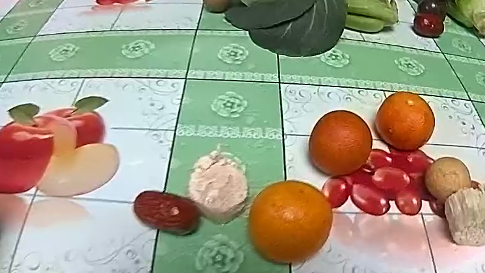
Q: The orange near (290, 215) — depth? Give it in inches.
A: I'd estimate 5.9 inches.
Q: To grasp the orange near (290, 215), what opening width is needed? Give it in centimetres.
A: Just about 3.3 centimetres.
